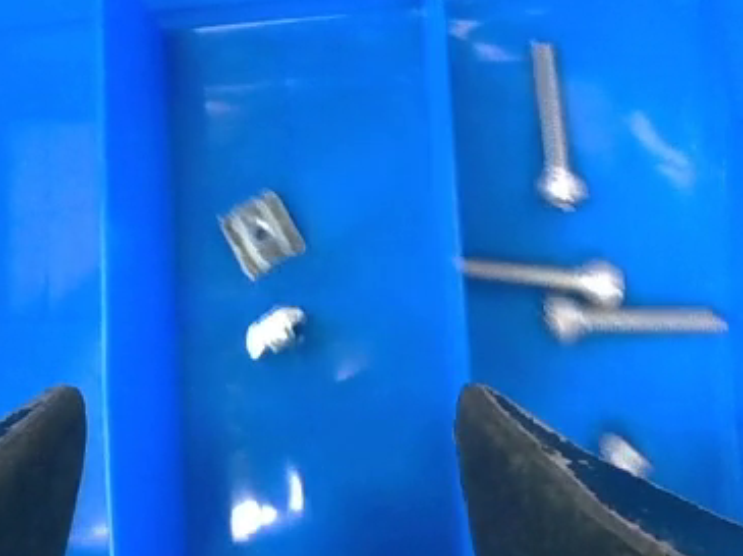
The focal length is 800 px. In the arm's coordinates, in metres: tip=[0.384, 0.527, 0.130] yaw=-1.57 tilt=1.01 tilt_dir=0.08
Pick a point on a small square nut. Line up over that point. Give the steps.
Small square nut: at (259, 229)
Spot straight below the gripper: (309, 402)
Error right in the picture ~ -0.015 m
Error up in the picture ~ 0.051 m
Picture right, in the arm's axes = (cos(yaw), sin(yaw)) = (cos(-1.57), sin(-1.57)) = (0.001, -1.000)
Picture up, in the arm's axes = (-sin(yaw), cos(yaw)) = (1.000, 0.001)
Move = error right * picture right + error up * picture up = -0.015 * (0.001, -1.000) + 0.051 * (1.000, 0.001) = (0.051, 0.015) m
Goal = tip + move = (0.384, 0.527) + (0.051, 0.015) = (0.435, 0.542) m
Distance to move = sqrt(0.051**2 + 0.015**2) = 0.053 m
Lined up to begin with (within 0.02 m)? 0.053 >= 0.02, so no
